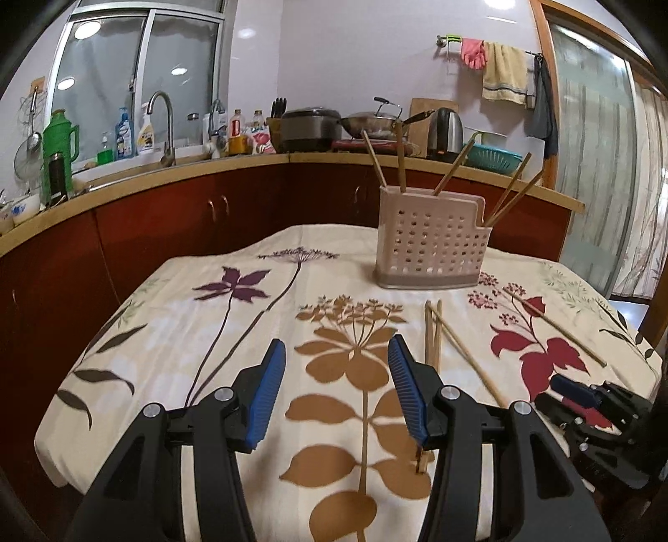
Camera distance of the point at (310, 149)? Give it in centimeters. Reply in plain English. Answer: The z-distance from the camera to the point at (310, 149) is 107.1cm.
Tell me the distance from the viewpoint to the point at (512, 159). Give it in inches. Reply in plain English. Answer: In this image, the depth of the point at (512, 159) is roughly 30.8in.
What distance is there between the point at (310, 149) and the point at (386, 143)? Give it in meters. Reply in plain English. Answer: In the real scene, the point at (310, 149) and the point at (386, 143) are separated by 0.363m, point to point.
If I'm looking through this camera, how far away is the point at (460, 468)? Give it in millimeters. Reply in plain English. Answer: Measured from the camera, the point at (460, 468) is 45mm away.
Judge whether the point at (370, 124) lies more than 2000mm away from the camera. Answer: No
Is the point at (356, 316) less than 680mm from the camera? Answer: Yes
